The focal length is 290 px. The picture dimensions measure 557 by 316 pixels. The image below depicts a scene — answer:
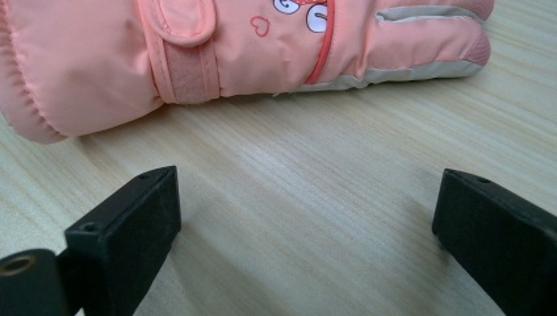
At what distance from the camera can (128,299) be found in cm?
6.2

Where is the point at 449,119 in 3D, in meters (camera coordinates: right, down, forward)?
(0.074, -0.017, 0.123)

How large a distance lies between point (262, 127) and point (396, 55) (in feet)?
0.205

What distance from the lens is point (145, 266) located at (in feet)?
0.225

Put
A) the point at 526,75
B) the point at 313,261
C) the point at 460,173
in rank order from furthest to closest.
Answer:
the point at 526,75 > the point at 313,261 > the point at 460,173

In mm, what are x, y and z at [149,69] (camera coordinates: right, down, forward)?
(-47, -32, 104)

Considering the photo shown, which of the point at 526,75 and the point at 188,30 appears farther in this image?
the point at 526,75

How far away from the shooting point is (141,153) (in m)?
0.118

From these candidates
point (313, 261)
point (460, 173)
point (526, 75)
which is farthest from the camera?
point (526, 75)

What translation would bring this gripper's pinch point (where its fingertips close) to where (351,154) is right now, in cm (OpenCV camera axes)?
(2.1, -0.8, 0.4)

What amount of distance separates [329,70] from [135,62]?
7.3 cm

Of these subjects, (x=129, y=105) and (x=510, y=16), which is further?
(x=510, y=16)

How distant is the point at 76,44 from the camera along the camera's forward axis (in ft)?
0.310

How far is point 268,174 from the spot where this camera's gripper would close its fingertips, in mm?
13

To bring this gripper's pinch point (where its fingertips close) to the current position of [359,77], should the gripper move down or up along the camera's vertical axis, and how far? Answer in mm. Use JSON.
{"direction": "up", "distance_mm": 40}

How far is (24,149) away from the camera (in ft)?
0.391

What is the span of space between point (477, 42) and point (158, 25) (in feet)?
0.415

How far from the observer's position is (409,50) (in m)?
0.116

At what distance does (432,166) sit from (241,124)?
0.080 metres

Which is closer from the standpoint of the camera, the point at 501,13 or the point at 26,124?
the point at 26,124

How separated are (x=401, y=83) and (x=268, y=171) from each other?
76 mm

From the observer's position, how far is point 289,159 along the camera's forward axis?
116mm

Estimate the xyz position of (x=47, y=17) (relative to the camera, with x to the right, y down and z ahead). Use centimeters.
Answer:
(-7.5, -4.6, 9.3)

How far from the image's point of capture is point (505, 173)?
11.0 centimetres

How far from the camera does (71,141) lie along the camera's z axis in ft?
0.401

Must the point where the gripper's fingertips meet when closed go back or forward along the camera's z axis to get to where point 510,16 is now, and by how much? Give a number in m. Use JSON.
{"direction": "forward", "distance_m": 0.037}

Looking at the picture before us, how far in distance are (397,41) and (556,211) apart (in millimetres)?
85
